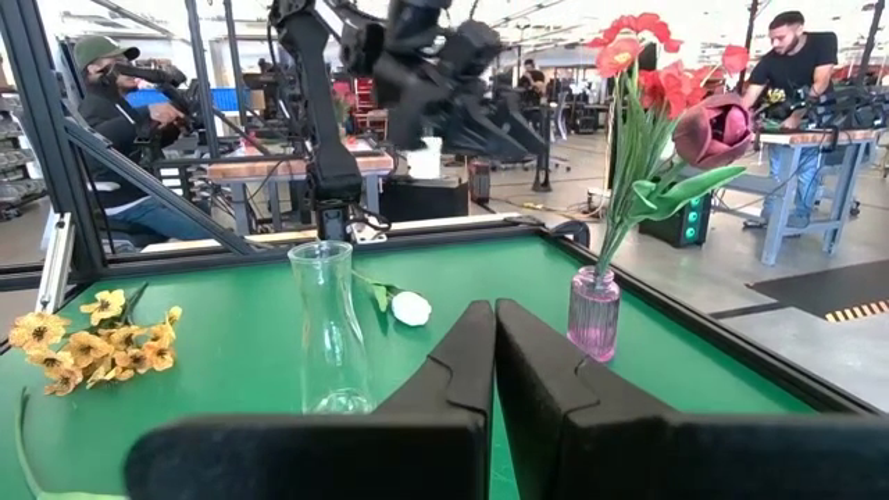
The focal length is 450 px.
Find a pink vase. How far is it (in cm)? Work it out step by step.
Pixel: (593, 306)
Endpoints: (570, 312), (617, 316)
Apparent size = √((617 − 570)² + (316 − 312)²) = 47 px
Physical size ≈ 4.5 cm
Distance from the camera = focal length × physical size ÷ apparent size = 450 × 4.5 ÷ 47 = 43.1 cm
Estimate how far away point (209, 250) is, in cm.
73.4
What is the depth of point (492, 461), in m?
0.317
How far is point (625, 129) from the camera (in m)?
0.318
